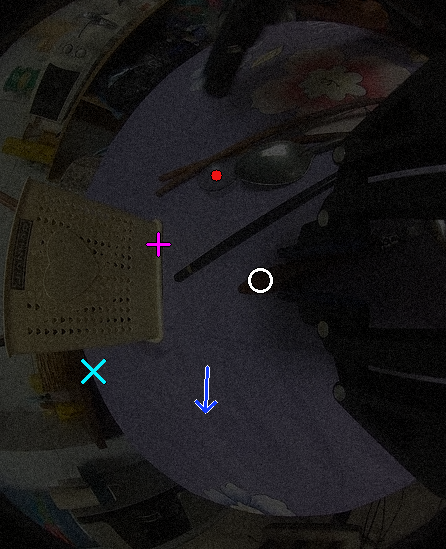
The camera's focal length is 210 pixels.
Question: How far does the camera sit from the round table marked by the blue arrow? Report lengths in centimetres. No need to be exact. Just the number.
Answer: 16

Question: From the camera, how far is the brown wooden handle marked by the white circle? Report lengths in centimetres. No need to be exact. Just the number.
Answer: 13

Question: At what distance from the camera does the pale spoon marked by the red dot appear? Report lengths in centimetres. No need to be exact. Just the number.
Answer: 16

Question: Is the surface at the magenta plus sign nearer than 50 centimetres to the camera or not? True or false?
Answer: true

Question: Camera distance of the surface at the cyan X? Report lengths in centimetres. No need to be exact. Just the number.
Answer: 34

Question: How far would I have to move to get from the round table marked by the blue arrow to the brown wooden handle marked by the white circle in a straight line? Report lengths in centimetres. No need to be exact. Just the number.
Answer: 13

